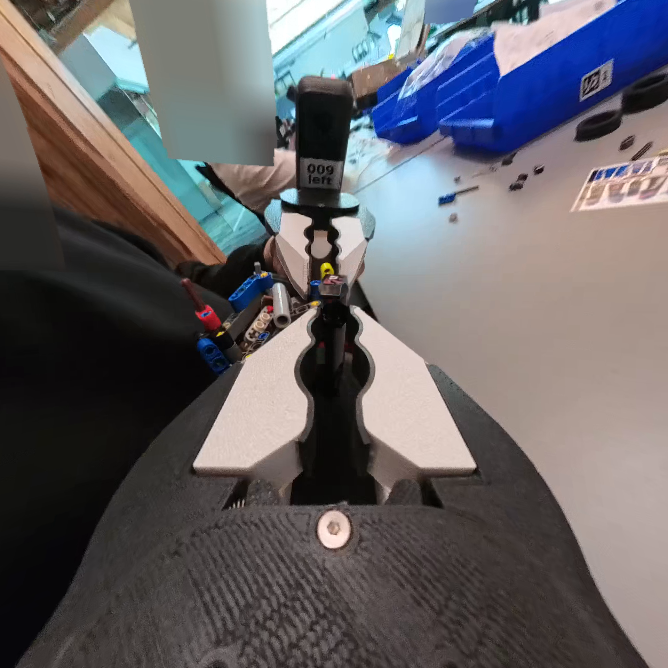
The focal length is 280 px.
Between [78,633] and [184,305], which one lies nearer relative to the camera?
[78,633]

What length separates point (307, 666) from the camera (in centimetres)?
3.7

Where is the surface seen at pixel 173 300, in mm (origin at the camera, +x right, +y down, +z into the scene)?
(-137, -29, 238)

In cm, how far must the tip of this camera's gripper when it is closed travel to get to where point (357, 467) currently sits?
10.4

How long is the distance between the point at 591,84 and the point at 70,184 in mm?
911

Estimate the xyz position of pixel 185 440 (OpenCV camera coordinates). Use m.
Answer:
(-0.037, 0.026, 0.069)

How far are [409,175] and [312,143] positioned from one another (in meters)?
0.428

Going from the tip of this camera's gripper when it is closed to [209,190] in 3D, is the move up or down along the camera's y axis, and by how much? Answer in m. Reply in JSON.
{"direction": "up", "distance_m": 2.446}

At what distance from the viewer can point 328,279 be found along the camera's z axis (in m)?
0.141

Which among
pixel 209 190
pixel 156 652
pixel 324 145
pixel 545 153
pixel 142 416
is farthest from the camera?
pixel 209 190

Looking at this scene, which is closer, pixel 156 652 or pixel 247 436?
pixel 156 652

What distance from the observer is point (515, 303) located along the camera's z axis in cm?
24.3

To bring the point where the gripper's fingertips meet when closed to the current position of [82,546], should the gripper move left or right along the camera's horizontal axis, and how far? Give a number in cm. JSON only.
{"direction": "left", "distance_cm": 12.0}

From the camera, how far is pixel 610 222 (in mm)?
254

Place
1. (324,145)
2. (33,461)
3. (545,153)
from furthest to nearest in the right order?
(545,153) > (324,145) > (33,461)

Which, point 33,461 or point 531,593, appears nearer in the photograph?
point 531,593

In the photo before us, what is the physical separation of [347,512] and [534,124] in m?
0.587

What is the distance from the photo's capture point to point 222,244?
4.538 metres

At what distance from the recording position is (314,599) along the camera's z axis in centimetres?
4.2

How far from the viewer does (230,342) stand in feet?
0.451

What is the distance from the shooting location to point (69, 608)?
44mm

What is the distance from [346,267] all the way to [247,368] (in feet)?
0.361

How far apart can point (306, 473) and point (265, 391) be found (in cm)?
11.3

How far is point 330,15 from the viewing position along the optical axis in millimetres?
4487

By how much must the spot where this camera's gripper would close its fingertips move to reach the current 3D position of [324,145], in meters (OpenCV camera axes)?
(-0.008, -0.147, 0.087)

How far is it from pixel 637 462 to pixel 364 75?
186.0 centimetres

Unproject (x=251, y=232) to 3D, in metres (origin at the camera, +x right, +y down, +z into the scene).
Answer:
(-1.217, -1.489, 4.129)
